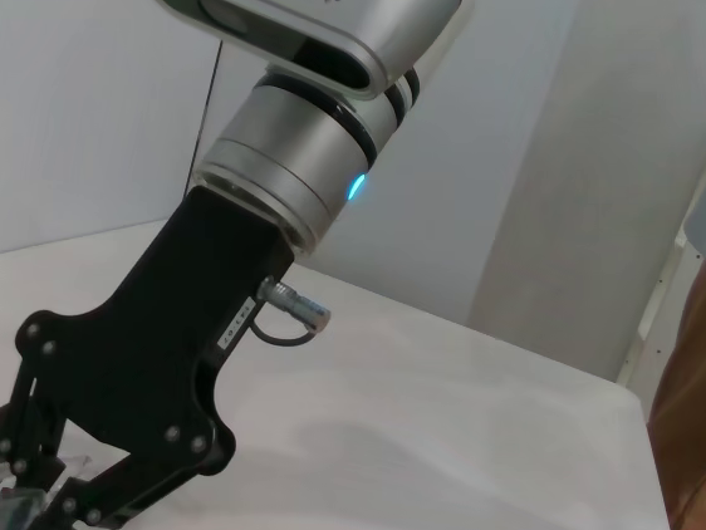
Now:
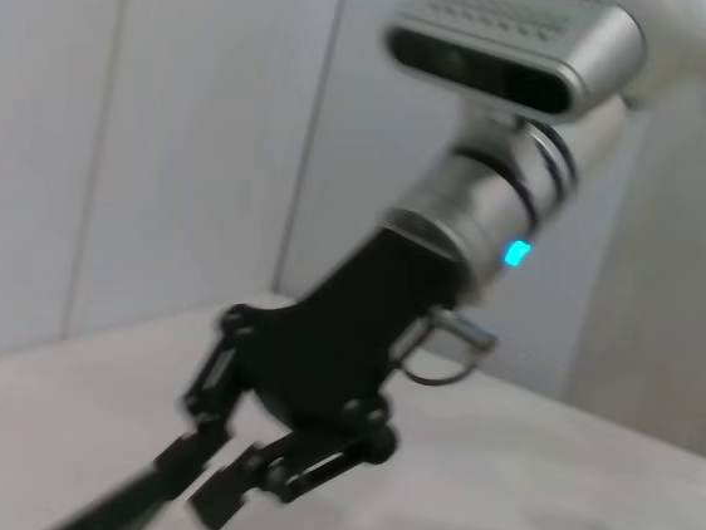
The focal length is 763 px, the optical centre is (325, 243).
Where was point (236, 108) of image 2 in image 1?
[150, 33]
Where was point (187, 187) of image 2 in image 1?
[96, 118]
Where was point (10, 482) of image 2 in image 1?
out of view
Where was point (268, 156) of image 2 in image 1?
[185, 87]
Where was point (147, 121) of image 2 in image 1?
[48, 42]
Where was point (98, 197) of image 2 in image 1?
out of view
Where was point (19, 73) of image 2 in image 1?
out of view
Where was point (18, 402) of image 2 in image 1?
out of view
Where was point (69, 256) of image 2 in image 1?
out of view
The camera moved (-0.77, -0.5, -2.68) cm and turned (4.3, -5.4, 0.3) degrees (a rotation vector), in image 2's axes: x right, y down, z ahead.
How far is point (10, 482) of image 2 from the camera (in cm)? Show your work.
In image 1: out of view, so can't triangulate
Depth: about 45.1 cm
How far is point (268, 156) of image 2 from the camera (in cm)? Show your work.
In image 1: (185, 87)
Lens distortion: small
Corrected for the turn = (185, 87) rotated by (-4.3, 5.4, -0.3) degrees = (259, 148)
Disparity in x = 259 - 268 = -9 px, too small to triangulate
Depth: about 94.1 cm
